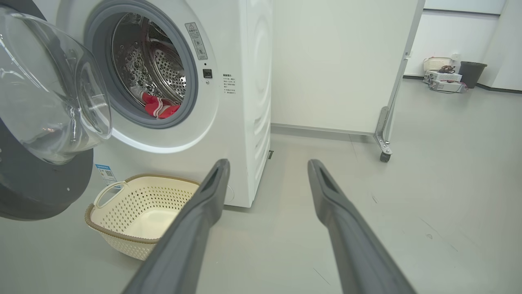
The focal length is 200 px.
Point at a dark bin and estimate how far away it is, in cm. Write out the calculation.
Position in the image: (472, 73)
Endpoints: (468, 88), (474, 62)
Span in the image = √((474 − 468)² + (88 − 62)²) = 27 px
Real span ≈ 28.5 cm
Distance = focal length × real span ÷ span in the image = 200 × 28.5 ÷ 27 = 211.1 cm
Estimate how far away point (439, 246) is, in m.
0.628
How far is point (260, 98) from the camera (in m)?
0.673
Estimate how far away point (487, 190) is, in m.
0.850
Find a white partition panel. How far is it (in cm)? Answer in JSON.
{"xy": [334, 61], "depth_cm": 94.9}
